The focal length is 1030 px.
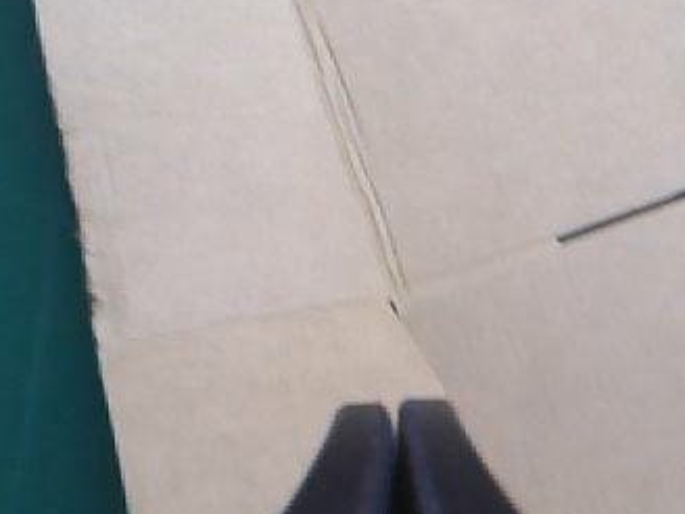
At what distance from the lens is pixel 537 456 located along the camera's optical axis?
0.316m

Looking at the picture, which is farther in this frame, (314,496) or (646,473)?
(646,473)

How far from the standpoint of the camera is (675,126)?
0.350 meters

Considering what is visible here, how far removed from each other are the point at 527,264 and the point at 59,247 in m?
0.168

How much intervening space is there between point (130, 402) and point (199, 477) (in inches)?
1.56

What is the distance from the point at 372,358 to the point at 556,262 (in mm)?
69

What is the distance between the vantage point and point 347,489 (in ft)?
0.313

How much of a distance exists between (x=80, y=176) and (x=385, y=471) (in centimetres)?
31.3

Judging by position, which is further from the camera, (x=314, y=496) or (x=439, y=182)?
(x=439, y=182)

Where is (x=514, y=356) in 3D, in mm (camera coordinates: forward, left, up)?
(330, -55, -32)

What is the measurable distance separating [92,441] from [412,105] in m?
0.161

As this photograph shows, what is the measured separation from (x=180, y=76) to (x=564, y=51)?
14.8cm

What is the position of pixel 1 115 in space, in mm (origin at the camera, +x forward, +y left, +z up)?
(411, 134, 56)

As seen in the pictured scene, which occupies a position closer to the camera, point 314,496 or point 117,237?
point 314,496

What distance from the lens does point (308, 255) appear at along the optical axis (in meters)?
0.359

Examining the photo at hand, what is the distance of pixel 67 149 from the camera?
0.396 metres

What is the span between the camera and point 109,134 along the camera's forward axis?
39.7cm

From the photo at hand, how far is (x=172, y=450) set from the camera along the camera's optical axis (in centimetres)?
31.2

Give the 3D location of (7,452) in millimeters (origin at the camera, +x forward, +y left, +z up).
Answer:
(350, 110, -64)

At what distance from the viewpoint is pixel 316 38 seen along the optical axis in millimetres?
398

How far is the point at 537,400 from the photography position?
32.3 centimetres
